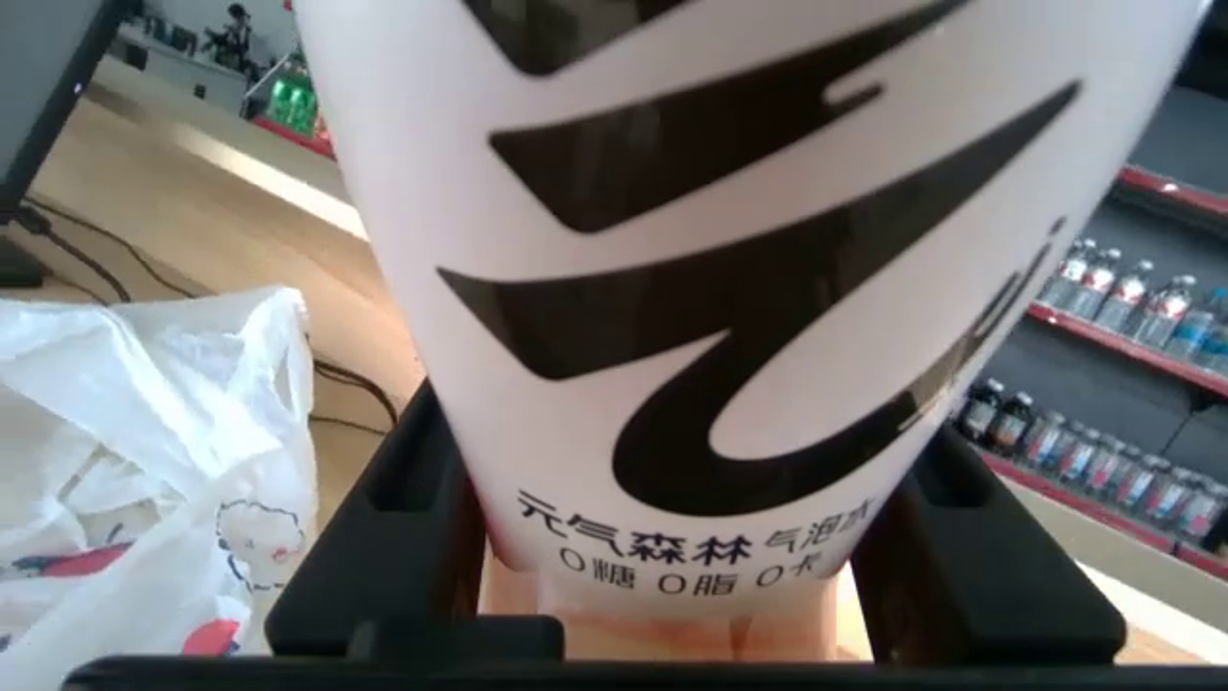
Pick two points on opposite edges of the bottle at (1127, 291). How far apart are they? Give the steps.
Physical span ≈ 20.8 cm
Opposite edges: (1105, 329), (1148, 259)
Span in the image = √((1148 - 1105)² + (329 - 259)²) = 82 px
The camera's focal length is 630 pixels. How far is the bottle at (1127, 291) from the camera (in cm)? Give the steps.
Depth = focal length × physical span / span in the image = 630 × 20.8 / 82 = 159.8 cm
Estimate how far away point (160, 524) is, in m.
0.280
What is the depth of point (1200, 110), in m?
1.575
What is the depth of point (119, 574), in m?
0.254
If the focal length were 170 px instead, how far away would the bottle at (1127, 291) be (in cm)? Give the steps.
Depth = focal length × physical span / span in the image = 170 × 20.8 / 82 = 43.1 cm
